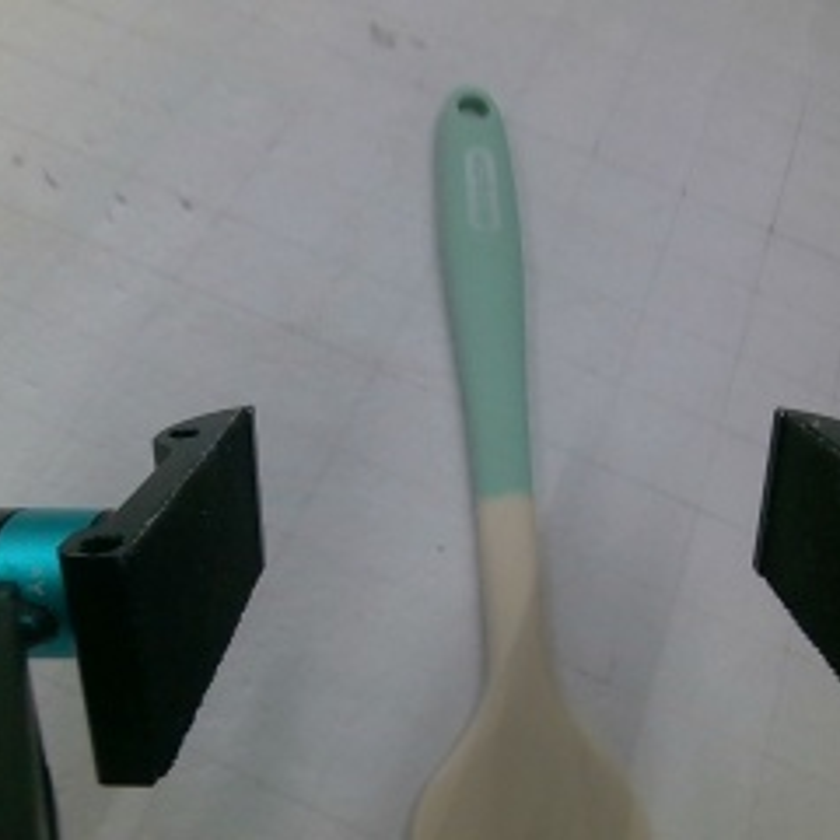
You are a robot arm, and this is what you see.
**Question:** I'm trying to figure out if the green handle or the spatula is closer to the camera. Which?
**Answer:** the spatula

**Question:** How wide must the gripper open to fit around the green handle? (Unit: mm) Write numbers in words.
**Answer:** sixteen millimetres

